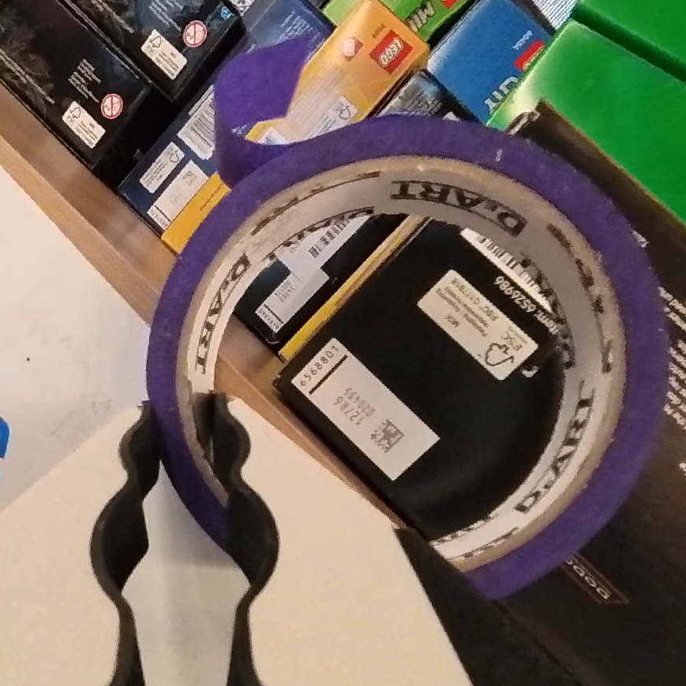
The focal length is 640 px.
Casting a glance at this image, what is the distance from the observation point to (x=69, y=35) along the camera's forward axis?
37.7 centimetres

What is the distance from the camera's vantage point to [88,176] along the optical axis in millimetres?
345

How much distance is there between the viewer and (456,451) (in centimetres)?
17.2

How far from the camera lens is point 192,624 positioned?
0.475 ft

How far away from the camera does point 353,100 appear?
0.360 metres

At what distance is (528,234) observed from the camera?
0.446 ft

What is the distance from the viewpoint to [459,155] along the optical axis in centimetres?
13.1

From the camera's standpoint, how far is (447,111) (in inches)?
13.69
